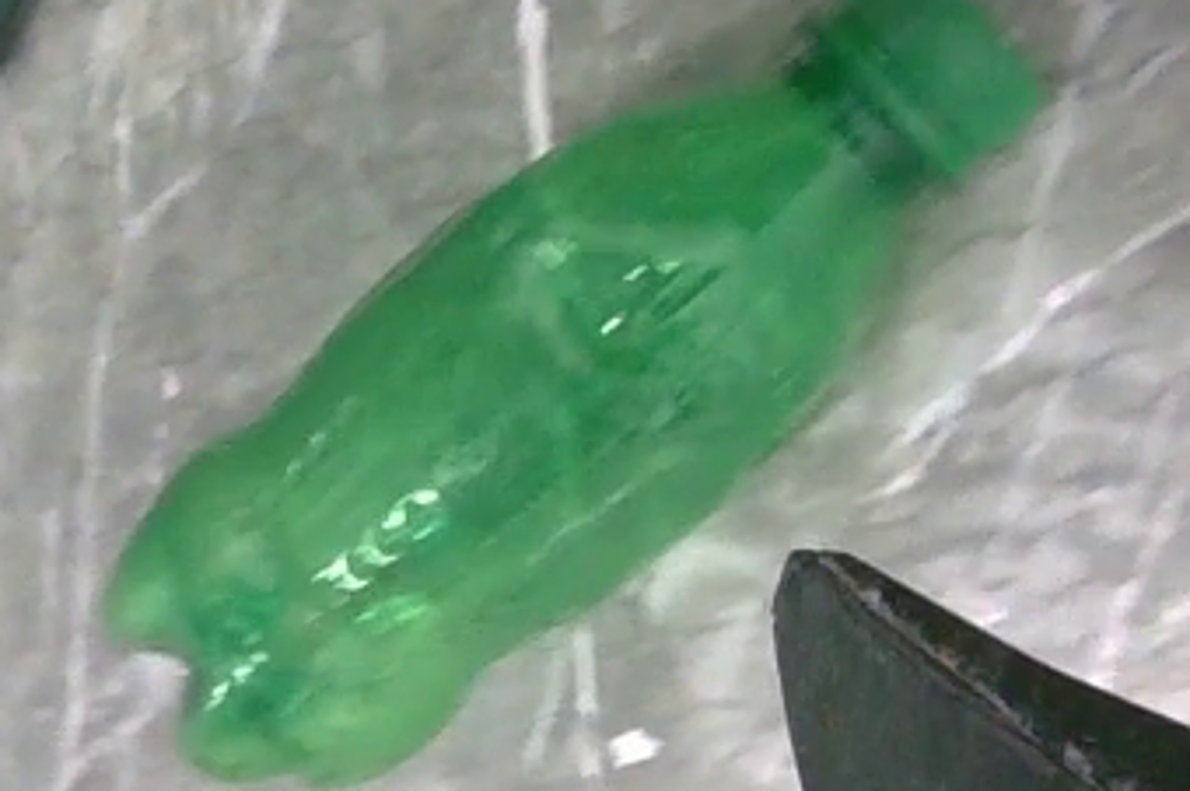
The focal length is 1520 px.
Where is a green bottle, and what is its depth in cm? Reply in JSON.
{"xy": [582, 362], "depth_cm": 20.7}
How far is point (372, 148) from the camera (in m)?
0.291
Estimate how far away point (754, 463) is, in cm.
22.6
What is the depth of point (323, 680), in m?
0.235
